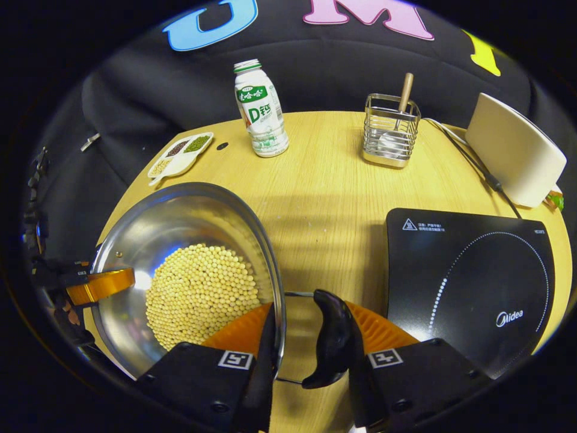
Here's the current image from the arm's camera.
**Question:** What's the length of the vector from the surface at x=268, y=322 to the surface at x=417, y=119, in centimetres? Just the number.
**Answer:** 29.5

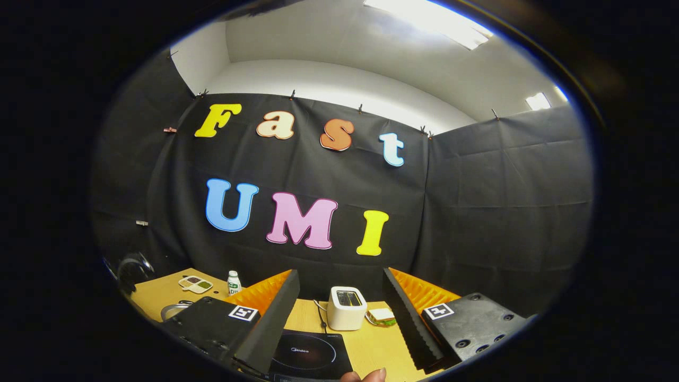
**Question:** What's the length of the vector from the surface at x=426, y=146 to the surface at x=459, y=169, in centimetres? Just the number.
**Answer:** 40.8

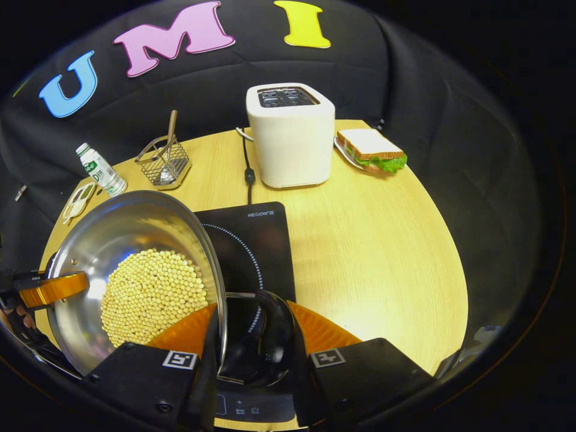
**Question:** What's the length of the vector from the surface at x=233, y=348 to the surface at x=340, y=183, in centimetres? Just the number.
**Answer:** 32.8

